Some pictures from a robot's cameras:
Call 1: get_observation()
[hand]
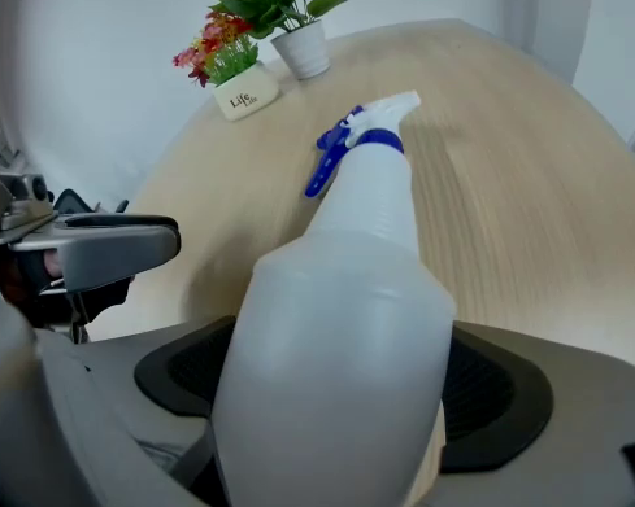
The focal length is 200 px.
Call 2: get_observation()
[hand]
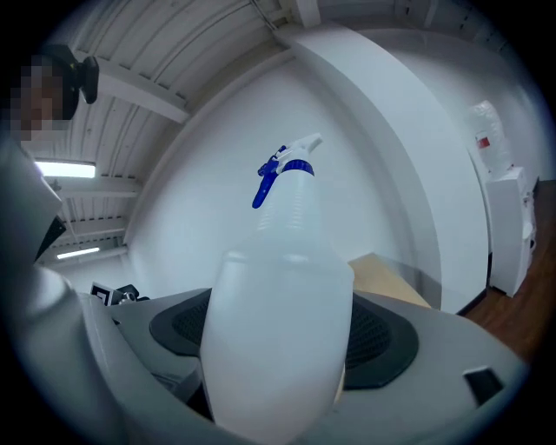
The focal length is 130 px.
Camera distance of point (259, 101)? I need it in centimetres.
About 102.9 centimeters
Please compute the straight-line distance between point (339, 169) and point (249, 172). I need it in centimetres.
About 75.1 centimeters
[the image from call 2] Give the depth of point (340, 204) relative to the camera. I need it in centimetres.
About 91.3 centimeters
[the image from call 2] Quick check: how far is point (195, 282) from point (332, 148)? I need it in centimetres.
About 217.0 centimeters
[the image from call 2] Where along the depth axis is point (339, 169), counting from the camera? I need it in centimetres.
About 89.1 centimeters
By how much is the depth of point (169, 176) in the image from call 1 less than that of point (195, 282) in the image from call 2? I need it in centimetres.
109.9 centimeters
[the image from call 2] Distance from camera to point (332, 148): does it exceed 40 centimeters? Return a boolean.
True
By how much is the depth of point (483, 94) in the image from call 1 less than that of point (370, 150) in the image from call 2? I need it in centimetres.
62.0 centimeters
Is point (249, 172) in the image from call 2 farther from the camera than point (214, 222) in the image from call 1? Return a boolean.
True
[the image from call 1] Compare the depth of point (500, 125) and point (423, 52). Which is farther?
Point (423, 52)
